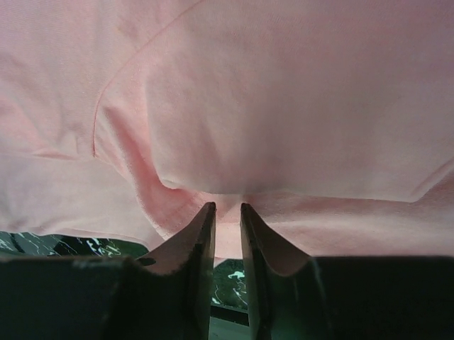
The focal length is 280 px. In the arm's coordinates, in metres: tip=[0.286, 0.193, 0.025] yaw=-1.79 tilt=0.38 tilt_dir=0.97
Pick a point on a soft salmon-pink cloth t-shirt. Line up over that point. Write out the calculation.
Soft salmon-pink cloth t-shirt: pixel (306, 110)
Spot straight below the gripper: (230, 201)
Offset right in the picture ≈ 0.031 m
Offset up in the picture ≈ 0.064 m
Picture right, in the arm's axes = (cos(yaw), sin(yaw)) = (cos(-1.79), sin(-1.79)) = (-0.217, -0.976)
Picture up, in the arm's axes = (-sin(yaw), cos(yaw)) = (0.976, -0.217)
Move = offset right · picture right + offset up · picture up = 0.031 · (-0.217, -0.976) + 0.064 · (0.976, -0.217) = (0.056, -0.044) m
New position = tip + move = (0.286, 0.193) + (0.056, -0.044) = (0.342, 0.149) m
Length of the move = √(0.056² + (-0.044)²) = 0.071 m
Lined up already (within 0.02 m)? 0.071 ≥ 0.02, so no
